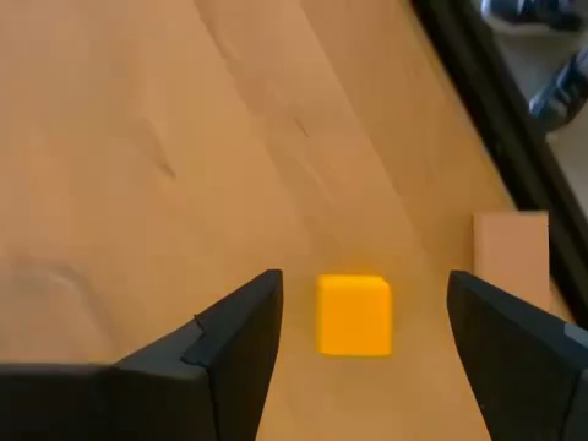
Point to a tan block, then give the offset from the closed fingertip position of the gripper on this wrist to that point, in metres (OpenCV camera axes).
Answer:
(512, 251), offset (0.090, -0.004, 0.081)

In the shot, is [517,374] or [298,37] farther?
[298,37]

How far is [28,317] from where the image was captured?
0.715 ft

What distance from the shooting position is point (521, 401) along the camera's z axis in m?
0.07

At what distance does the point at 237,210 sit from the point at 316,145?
0.185 ft

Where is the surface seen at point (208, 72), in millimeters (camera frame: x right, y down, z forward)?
(-48, -84, 230)

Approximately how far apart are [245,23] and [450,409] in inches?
9.47

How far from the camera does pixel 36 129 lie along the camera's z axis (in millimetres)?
232

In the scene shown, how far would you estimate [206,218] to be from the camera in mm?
219

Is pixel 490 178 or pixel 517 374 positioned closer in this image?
pixel 517 374

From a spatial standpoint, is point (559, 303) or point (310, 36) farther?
point (310, 36)

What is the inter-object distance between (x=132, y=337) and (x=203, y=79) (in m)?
0.15

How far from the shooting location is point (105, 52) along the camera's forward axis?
23.6 centimetres

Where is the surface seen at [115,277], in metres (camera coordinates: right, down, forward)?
(-0.094, 0.030, 0.219)

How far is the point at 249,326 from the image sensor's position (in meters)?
0.08

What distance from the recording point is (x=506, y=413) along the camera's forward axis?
0.07m

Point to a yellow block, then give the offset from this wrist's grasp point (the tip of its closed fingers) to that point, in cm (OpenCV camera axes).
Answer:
(357, 314), offset (1.0, 2.3, 7.2)

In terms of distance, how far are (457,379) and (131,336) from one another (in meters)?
0.17

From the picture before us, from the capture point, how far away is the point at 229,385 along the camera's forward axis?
7.2 cm
